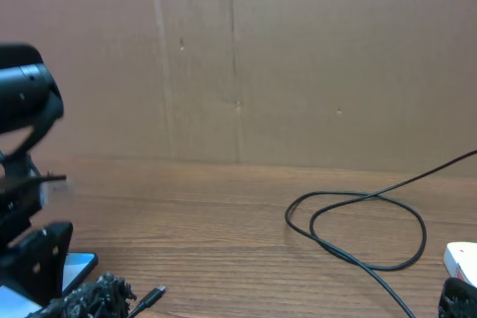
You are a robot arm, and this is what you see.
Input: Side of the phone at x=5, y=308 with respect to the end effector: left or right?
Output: I'd say left.
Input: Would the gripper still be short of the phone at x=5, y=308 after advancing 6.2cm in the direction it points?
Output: yes
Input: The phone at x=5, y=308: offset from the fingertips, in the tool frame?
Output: Move 27.5cm left, 17.5cm down and 15.4cm forward.
